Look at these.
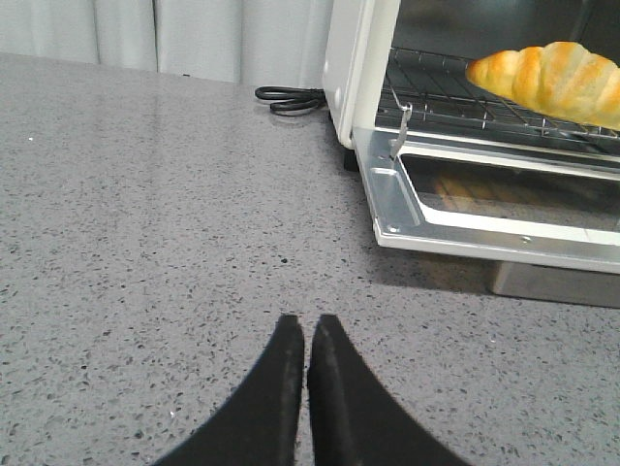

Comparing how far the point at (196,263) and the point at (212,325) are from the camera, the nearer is the point at (212,325).
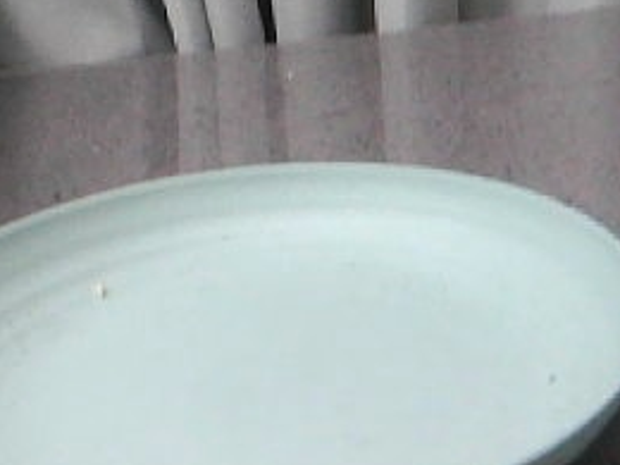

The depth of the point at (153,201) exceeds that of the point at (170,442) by one hundred millimetres.
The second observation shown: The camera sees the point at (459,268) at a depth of three hundred forty-seven millimetres.
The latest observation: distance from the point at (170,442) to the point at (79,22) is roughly four hundred forty-six millimetres
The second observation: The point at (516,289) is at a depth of three hundred twenty-eight millimetres.
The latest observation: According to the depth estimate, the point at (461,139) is four hundred seventy-nine millimetres from the camera.
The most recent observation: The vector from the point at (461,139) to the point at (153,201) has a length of one hundred fifty-two millimetres.
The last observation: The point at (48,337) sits three hundred thirty-four millimetres from the camera.
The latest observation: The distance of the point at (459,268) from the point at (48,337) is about one hundred twenty-one millimetres.
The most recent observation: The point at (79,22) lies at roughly six hundred eighty-one millimetres from the camera.
